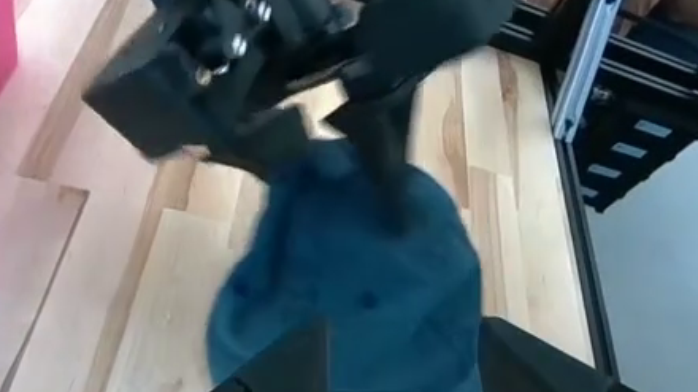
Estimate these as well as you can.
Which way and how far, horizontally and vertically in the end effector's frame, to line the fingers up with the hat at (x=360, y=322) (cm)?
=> left 1.2, down 6.9
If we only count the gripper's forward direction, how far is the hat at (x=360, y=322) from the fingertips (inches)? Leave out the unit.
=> 5.3
